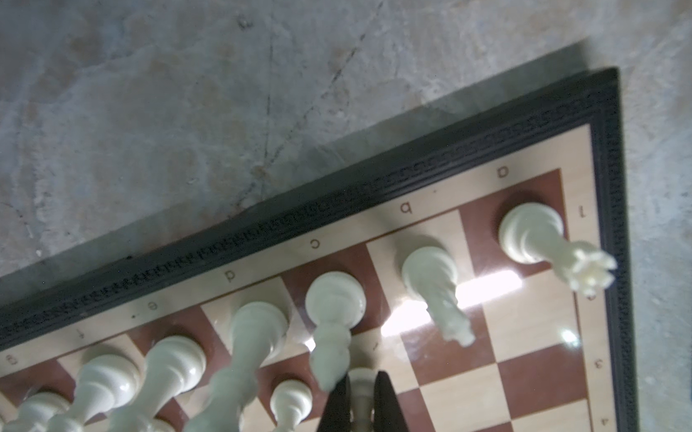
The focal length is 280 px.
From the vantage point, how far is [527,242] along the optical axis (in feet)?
0.259

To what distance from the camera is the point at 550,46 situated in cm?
8.5

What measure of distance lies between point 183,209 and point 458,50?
0.107 meters

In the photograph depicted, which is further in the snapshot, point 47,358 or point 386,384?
point 47,358

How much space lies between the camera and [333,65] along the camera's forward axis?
8.9 cm

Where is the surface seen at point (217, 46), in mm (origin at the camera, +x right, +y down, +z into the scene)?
(-39, -49, 89)

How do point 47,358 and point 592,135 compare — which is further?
point 47,358

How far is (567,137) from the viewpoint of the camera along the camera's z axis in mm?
80

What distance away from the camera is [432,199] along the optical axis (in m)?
0.087

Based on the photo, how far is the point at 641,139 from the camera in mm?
92

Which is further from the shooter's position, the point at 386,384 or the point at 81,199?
the point at 81,199

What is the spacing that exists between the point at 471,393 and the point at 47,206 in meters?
0.174

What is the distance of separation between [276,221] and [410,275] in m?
0.045

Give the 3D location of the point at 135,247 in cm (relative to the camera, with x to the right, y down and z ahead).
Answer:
(-8.0, 1.2, 11.1)

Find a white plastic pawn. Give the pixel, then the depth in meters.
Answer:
(361, 424), 0.077 meters

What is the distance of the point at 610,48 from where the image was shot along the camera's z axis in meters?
0.084

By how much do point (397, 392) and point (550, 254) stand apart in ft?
0.250

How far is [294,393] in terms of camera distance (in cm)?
10.5
